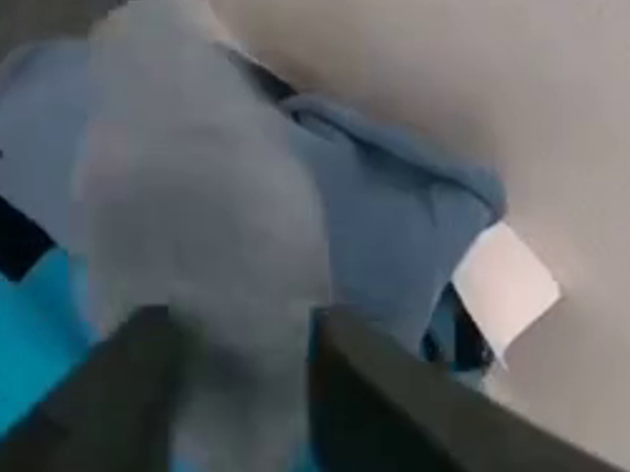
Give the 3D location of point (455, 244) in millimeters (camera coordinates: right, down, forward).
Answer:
(41, 2, 259)

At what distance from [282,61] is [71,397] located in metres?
0.271

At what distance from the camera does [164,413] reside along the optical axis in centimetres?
8.3

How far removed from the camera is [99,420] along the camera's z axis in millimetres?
70

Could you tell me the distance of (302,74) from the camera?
32.6cm

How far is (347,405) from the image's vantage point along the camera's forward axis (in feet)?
0.292

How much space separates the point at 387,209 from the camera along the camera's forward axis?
10.18 inches

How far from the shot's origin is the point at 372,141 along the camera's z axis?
264mm

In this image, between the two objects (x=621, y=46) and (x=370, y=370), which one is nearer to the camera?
(x=370, y=370)

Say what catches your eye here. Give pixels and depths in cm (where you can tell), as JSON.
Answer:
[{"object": "blue garment", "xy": [395, 212], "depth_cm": 25.9}, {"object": "grey sock", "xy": [181, 187]}]

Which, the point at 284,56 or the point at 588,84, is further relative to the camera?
the point at 284,56

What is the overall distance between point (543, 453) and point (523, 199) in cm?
21.6

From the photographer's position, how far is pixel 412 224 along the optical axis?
0.847 ft

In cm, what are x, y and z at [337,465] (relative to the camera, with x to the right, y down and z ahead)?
(0.2, 2.6, 9.3)

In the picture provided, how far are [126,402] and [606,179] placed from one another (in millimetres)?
201

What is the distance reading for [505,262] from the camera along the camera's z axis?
11.80 inches

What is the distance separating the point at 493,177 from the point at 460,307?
4.6cm

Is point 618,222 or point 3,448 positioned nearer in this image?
point 3,448
